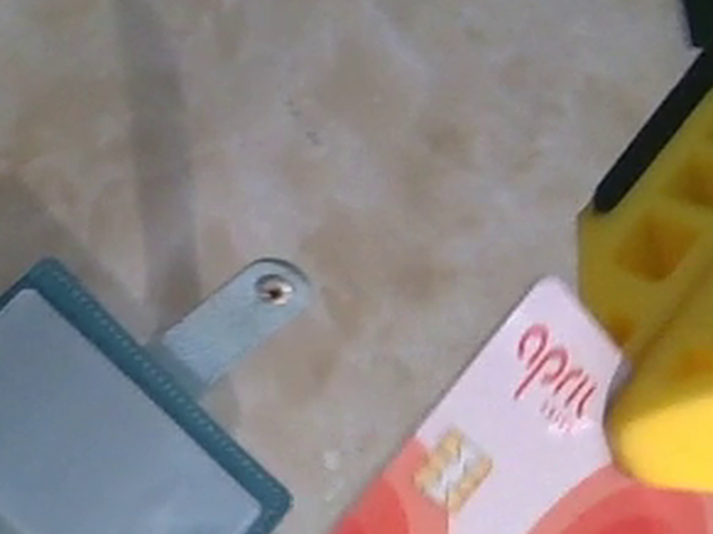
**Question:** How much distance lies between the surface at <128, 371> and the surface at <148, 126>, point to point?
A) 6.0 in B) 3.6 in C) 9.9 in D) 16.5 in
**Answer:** B

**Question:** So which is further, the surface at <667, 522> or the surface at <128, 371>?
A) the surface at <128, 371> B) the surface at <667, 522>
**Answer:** A

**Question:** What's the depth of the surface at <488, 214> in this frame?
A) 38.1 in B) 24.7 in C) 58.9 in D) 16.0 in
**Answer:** D

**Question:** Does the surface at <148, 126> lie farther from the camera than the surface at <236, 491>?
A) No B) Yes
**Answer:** B

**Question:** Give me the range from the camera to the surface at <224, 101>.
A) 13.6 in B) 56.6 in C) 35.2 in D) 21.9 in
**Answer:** A

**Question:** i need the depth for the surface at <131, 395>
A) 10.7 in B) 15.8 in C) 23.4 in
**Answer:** A

